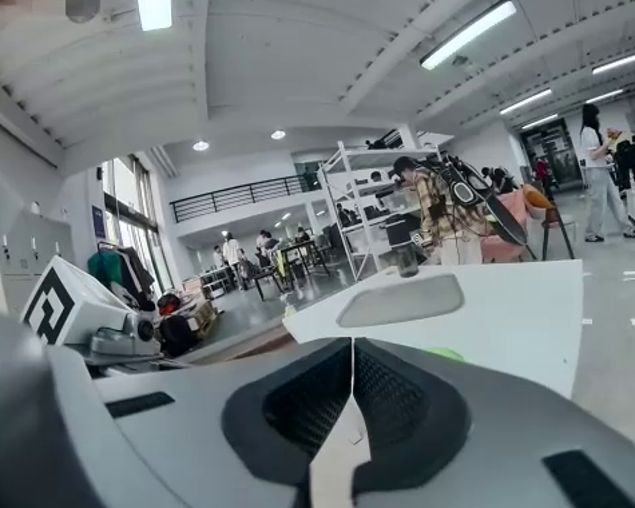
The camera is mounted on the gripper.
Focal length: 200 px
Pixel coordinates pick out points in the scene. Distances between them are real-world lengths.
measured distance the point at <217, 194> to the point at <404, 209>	15.4 feet
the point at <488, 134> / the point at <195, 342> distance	23.1 feet
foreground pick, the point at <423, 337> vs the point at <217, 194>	The point at <423, 337>
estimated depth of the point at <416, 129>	11.6 feet
